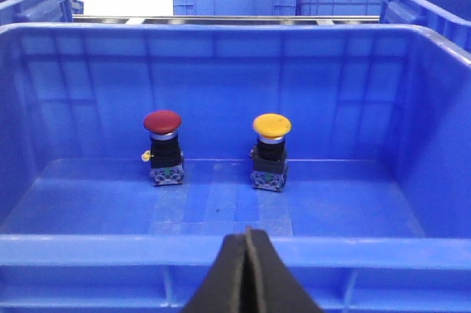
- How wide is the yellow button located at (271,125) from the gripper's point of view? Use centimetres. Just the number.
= 3.6
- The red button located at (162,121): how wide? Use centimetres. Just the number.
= 3.7
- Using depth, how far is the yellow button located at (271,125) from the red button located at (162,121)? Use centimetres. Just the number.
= 10.7
